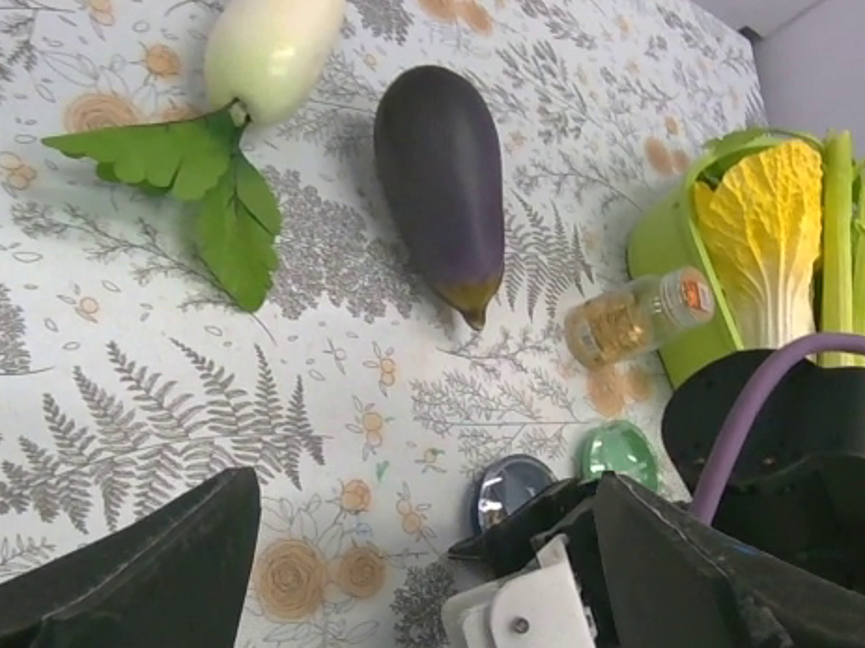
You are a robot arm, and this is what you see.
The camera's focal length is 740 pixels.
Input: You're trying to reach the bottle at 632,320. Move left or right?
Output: Right.
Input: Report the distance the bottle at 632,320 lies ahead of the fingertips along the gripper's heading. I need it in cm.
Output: 28.0 centimeters.
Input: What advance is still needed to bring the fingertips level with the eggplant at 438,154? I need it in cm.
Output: 28.6 centimeters.
